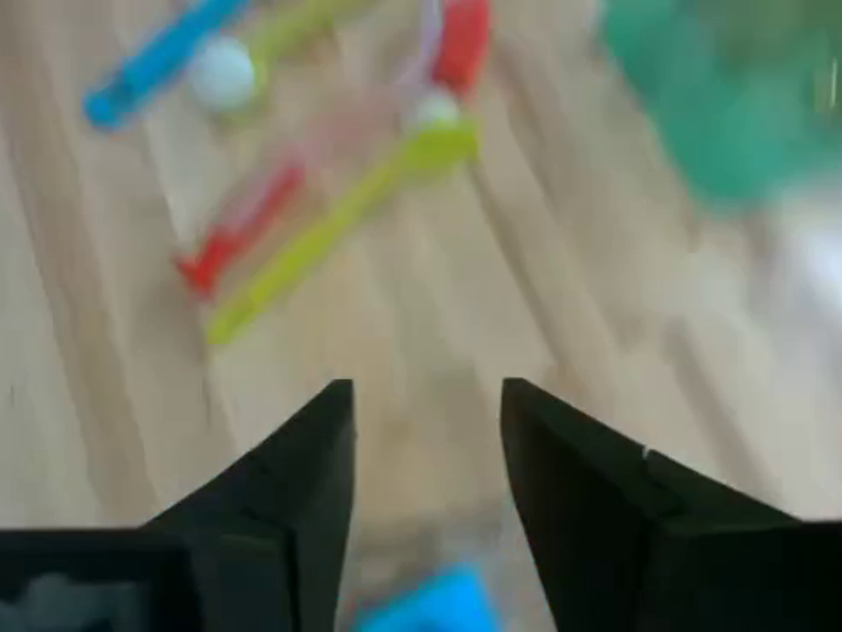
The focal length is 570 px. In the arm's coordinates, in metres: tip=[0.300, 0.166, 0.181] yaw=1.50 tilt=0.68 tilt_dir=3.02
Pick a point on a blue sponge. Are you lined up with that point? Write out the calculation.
Blue sponge: pixel (425, 603)
Spot straight below the gripper: (393, 471)
Gap right in the picture ≈ 0.014 m
Gap up in the picture ≈ -0.062 m
Picture right, in the arm's axes = (cos(yaw), sin(yaw)) = (cos(1.50), sin(1.50)) = (0.071, 0.997)
Picture up, in the arm's axes = (-sin(yaw), cos(yaw)) = (-0.997, 0.071)
Move = gap right * picture right + gap up * picture up = 0.014 * (0.071, 0.997) + (-0.062) * (-0.997, 0.071) = (0.063, 0.010) m
New position = tip + move = (0.300, 0.166) + (0.063, 0.010) = (0.363, 0.176) m
Length of the move = sqrt(0.063^2 + 0.010^2) = 0.064 m
Lined up (within 0.02 m)? 0.064 >= 0.02, so no
